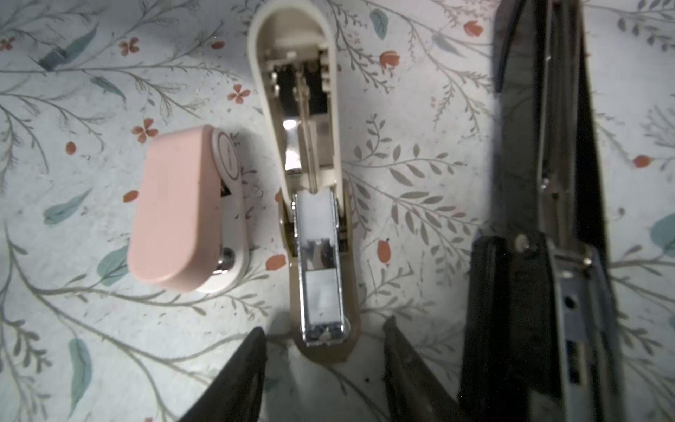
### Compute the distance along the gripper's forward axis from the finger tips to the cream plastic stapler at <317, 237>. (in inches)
0.6

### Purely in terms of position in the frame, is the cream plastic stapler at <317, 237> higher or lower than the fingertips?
higher

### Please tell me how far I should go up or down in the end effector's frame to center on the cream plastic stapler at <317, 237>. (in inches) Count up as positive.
+1.4

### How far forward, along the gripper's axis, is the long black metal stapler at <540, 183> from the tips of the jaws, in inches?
0.7

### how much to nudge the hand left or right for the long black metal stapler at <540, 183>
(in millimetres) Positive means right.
+79

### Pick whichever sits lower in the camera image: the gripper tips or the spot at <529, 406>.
the spot at <529, 406>

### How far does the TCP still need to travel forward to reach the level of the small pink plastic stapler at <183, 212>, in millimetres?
10

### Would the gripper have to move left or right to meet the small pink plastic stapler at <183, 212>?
left

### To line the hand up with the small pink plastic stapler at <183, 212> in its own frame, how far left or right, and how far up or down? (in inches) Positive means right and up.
(-1.8, +1.9)

